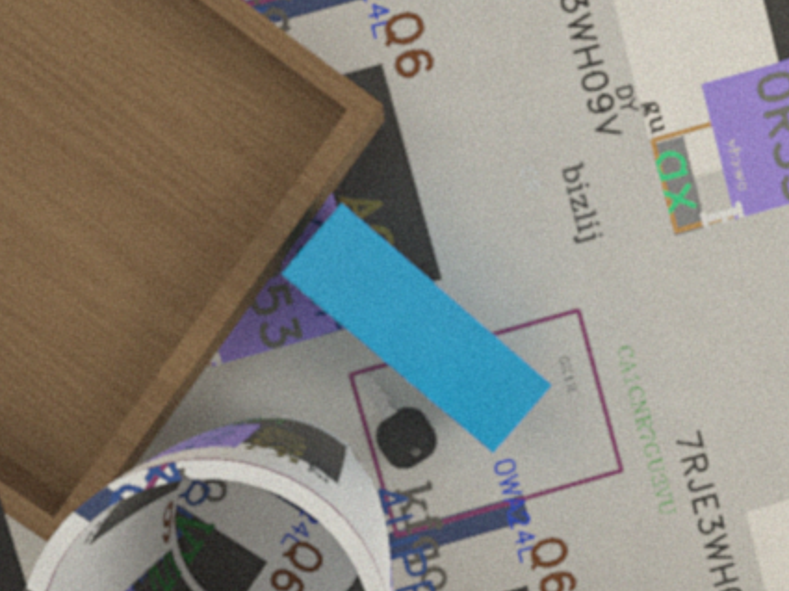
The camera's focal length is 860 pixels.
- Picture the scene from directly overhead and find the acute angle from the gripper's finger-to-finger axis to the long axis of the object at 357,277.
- About 38 deg
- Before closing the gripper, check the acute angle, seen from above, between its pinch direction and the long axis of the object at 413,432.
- About 55 deg
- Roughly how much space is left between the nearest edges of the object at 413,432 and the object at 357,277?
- About 1 cm
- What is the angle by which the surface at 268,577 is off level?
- About 0 deg
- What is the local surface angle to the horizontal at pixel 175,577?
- About 84 deg
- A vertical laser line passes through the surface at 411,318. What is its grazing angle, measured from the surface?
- About 90 deg
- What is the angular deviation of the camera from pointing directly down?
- About 1 deg
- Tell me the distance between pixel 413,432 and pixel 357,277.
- About 7 cm
